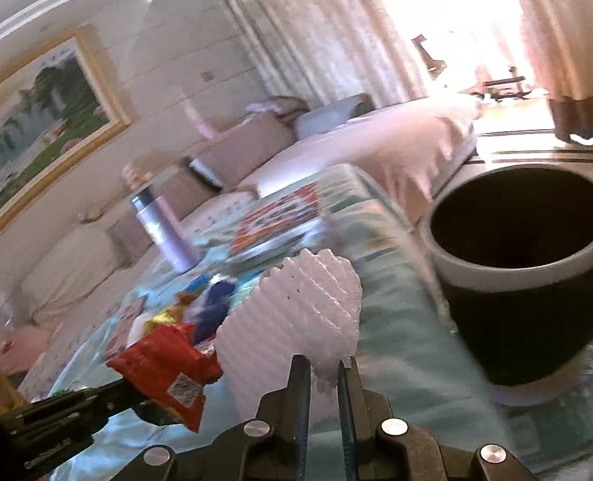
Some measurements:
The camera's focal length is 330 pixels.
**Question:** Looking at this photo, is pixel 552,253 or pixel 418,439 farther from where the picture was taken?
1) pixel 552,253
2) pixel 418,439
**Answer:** 1)

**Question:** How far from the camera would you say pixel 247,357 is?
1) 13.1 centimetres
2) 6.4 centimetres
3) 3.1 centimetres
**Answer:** 1)

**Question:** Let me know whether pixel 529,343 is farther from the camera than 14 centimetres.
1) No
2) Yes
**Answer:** 2)

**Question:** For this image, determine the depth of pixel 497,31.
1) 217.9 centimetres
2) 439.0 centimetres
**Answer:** 1)

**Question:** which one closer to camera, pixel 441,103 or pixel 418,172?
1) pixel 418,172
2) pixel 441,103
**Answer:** 1)

